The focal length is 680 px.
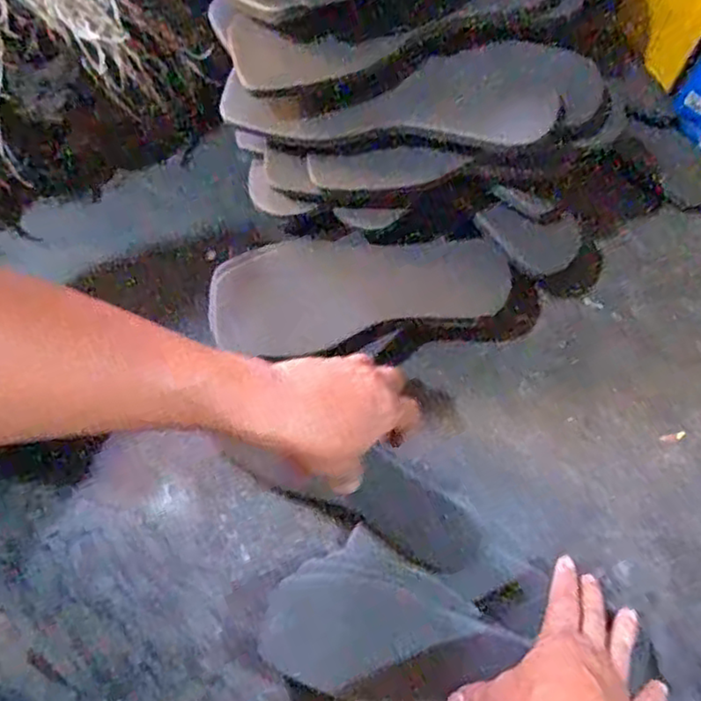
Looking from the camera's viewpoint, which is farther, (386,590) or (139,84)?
(139,84)

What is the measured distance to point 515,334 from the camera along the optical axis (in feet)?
1.88

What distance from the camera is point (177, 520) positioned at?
557mm

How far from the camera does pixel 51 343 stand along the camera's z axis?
33.3cm

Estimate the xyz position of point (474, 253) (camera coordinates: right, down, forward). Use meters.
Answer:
(0.102, -0.081, 0.563)

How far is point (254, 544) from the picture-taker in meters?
0.55

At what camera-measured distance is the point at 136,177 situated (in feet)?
2.09

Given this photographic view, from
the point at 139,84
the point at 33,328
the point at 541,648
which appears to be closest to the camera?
the point at 33,328

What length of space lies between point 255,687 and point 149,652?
0.09 metres

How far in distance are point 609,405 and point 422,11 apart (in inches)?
13.45

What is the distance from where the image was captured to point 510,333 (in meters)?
0.57

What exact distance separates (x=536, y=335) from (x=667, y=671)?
274mm

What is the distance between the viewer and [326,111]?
47.5 centimetres

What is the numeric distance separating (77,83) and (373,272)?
11.27 inches

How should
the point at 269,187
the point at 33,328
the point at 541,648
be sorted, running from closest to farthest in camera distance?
the point at 33,328, the point at 541,648, the point at 269,187

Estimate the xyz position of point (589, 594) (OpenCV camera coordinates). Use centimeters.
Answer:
(17.3, 17.6, 49.1)

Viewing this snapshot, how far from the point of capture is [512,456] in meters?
0.56

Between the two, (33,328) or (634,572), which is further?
(634,572)

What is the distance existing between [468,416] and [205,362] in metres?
0.26

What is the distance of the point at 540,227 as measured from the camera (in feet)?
1.83

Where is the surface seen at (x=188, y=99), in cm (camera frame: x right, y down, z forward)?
(-14.5, -22.5, 61.1)

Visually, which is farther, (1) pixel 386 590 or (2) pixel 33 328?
(1) pixel 386 590

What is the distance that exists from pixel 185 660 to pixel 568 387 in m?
0.38
